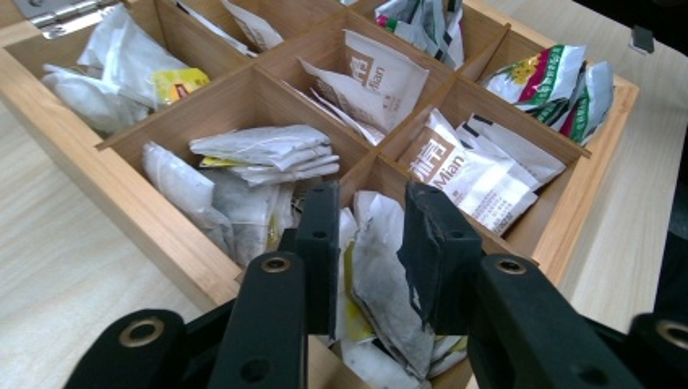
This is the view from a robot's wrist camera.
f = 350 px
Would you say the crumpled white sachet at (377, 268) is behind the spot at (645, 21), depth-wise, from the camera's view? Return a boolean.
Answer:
false
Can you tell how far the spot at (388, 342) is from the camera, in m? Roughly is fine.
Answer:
0.12 metres
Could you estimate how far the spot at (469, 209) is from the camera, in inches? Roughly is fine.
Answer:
7 inches
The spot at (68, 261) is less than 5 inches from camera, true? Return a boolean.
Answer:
false
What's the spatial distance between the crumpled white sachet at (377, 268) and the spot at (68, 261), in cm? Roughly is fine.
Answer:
16 centimetres
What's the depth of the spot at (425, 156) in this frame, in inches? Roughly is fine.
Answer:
7 inches
